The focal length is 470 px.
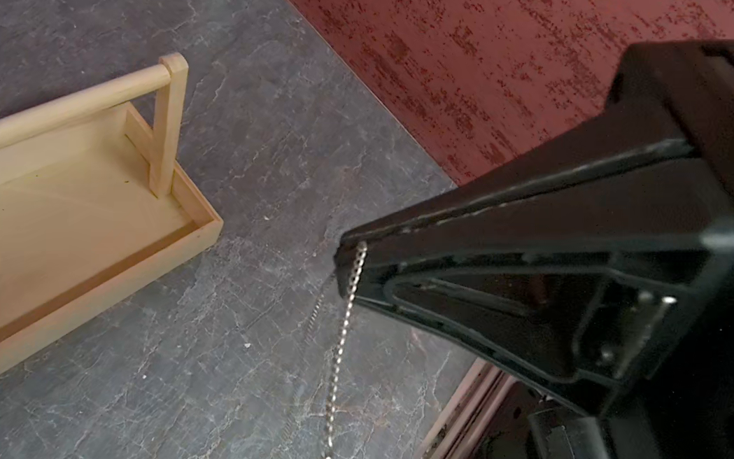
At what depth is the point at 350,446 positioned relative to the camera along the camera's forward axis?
0.425 m

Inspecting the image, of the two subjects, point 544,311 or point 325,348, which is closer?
point 544,311

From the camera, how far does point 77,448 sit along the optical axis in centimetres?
32.1

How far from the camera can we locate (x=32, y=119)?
281 mm

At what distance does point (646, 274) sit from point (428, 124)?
2.174 ft

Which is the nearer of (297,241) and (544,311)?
(544,311)

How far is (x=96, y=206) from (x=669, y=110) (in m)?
0.443

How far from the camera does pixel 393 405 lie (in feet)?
1.539

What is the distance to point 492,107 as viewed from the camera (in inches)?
26.74

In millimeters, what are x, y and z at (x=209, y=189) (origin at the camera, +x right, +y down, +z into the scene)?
(-170, -38, 494)

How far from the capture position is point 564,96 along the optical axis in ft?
2.054

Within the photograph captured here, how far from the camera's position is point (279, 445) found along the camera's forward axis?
0.395 meters

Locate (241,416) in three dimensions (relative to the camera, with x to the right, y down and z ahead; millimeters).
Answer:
(-112, 156, 392)

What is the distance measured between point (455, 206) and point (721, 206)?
5.0 cm

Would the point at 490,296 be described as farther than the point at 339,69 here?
No

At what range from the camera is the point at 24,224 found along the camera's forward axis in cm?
38.3

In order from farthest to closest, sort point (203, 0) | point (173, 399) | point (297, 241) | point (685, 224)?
point (203, 0)
point (297, 241)
point (173, 399)
point (685, 224)

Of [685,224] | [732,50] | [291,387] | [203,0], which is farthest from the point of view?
[203,0]

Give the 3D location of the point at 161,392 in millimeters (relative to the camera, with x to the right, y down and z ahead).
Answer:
(-175, 130, 370)

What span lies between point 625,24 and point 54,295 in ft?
2.023

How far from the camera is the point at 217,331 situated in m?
0.420

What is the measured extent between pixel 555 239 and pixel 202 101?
0.519m

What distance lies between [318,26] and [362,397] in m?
0.570
